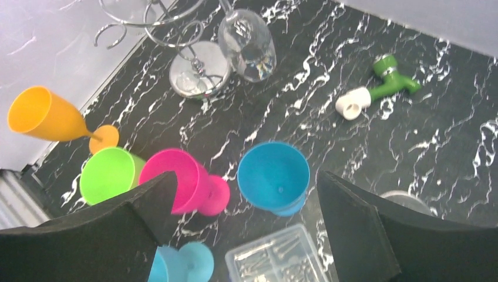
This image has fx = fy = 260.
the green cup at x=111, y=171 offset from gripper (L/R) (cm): left 20.1
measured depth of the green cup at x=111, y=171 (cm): 37.4
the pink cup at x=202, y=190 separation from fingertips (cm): 19.6
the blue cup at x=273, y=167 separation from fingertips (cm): 22.3
